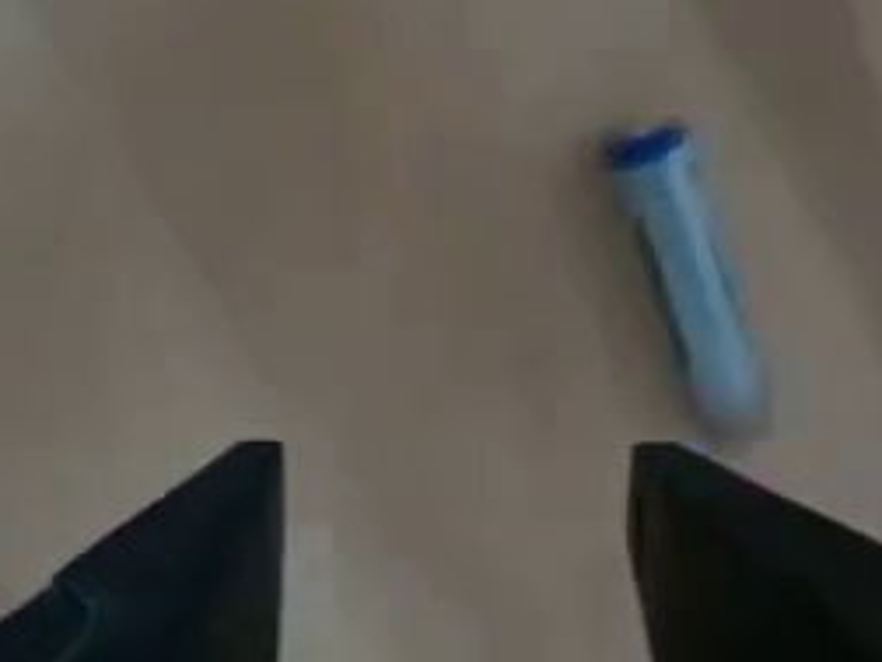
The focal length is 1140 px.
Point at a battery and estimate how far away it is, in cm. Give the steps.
Location: (691, 278)
Edge pixels: (644, 128), (737, 440)
Size in the image = sqrt((737 - 644)^2 + (440 - 128)^2) = 326 px
Actual size: about 4.6 cm
Depth = focal length * actual size / size in the image = 1140 * 4.6 / 326 = 16.1 cm
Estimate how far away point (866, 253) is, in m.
0.15
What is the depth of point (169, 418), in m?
0.15
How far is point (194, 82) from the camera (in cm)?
14.3
